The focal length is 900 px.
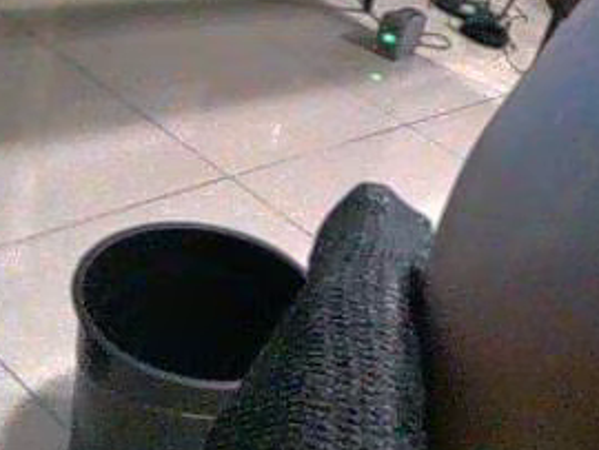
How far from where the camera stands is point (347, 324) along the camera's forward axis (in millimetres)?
68

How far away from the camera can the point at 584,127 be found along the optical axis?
61 millimetres

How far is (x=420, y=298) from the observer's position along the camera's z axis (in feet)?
0.25

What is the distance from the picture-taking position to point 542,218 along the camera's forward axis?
6.3 centimetres

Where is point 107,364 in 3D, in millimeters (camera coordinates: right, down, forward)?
(-154, 114, 779)

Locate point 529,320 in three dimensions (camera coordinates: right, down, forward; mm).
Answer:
(17, 7, 65)

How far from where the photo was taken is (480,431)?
0.236ft

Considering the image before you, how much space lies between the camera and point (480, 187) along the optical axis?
0.07 metres

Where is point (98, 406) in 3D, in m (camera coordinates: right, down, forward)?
(-0.167, 0.153, 0.808)

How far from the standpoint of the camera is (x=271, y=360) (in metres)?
0.07

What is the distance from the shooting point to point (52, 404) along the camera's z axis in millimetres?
1002

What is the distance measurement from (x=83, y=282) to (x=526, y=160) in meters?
0.79

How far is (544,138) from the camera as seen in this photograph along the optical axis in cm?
6.3
